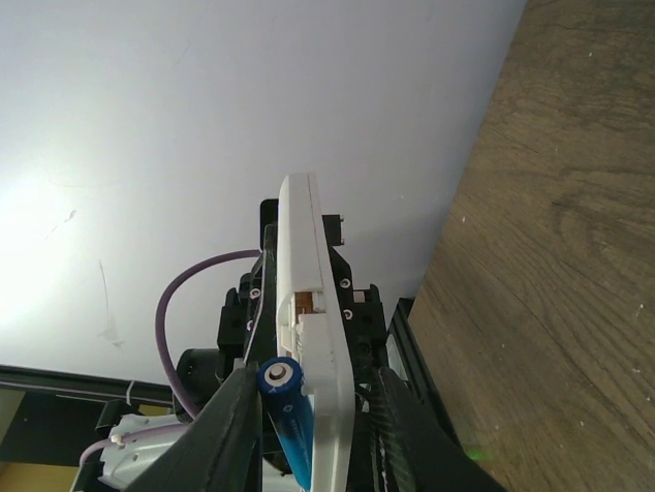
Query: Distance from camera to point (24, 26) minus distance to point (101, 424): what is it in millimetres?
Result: roughly 92 mm
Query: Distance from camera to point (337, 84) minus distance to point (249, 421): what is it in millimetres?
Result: roughly 479 mm
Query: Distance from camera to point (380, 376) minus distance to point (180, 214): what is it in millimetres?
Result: roughly -545 mm
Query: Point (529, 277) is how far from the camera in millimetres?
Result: roughly 390 mm
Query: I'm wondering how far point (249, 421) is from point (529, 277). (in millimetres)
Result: roughly 374 mm
